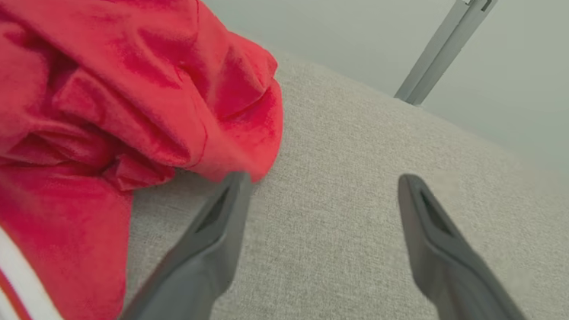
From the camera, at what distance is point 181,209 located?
210 millimetres

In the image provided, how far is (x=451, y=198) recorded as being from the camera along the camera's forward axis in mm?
311

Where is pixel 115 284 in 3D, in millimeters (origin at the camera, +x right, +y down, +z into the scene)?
(-71, 52, 158)

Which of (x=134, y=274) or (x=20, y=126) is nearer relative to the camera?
(x=20, y=126)

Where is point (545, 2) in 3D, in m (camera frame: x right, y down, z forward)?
(0.467, -0.283, 0.623)

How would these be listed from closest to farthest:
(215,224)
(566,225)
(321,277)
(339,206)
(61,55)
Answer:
(215,224)
(61,55)
(321,277)
(339,206)
(566,225)

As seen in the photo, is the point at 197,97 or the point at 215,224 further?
the point at 197,97

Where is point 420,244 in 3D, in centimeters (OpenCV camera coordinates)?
(3.0, 1.9, 7.9)

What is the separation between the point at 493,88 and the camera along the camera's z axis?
28.99 inches

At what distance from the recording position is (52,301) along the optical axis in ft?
0.480

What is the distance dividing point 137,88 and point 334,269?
144mm

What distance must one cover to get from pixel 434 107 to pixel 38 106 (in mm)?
760

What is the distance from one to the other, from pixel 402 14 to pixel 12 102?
2.133ft

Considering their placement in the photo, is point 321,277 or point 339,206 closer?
point 321,277

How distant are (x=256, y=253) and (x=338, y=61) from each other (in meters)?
0.580

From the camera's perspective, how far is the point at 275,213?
230 millimetres

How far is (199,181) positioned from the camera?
0.742 ft

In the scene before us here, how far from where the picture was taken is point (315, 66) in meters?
0.429

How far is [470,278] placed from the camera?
2.65 inches

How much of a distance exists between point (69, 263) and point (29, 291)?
1.7cm

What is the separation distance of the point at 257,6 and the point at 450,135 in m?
0.420

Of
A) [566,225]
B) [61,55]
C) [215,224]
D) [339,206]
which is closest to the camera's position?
[215,224]

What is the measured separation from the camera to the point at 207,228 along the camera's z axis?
84 millimetres
